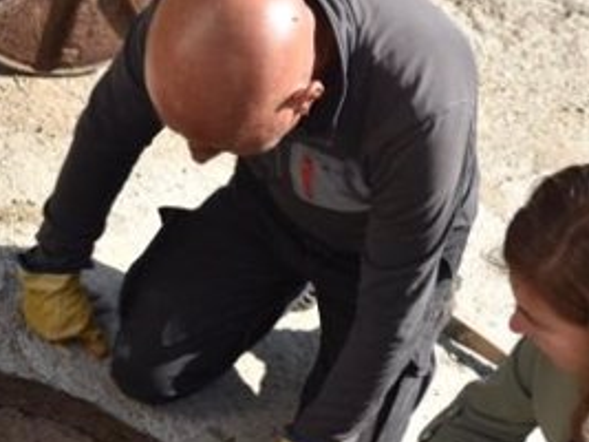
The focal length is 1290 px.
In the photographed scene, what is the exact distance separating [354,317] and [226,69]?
2.75ft

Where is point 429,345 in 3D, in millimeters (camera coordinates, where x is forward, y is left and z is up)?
(2782, -291, -270)

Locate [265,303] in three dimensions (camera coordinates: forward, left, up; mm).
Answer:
(2958, 64, -189)

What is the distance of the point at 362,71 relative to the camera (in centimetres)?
236

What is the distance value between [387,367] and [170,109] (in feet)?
2.24

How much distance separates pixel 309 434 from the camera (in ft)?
8.61

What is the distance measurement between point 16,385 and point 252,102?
0.99 meters

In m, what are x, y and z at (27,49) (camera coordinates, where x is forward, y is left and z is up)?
(3.54, 0.69, 0.44)

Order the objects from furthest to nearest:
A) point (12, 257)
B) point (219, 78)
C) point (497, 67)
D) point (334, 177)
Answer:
point (497, 67)
point (12, 257)
point (334, 177)
point (219, 78)

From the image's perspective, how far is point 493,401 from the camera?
232cm

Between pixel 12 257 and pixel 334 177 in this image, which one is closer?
pixel 334 177

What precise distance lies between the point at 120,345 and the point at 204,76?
2.83 feet

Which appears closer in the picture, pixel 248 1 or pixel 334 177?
pixel 248 1

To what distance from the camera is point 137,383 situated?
283cm

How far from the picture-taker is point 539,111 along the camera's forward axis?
4340 mm

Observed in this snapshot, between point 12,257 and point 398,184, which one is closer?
point 398,184

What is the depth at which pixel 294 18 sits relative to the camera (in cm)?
221

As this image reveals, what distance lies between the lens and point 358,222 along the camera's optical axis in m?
2.70

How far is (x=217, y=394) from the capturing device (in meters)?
2.99

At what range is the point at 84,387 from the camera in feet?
9.40

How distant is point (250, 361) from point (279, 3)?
3.87ft

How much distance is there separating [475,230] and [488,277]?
0.60 ft

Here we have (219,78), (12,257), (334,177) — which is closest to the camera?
(219,78)
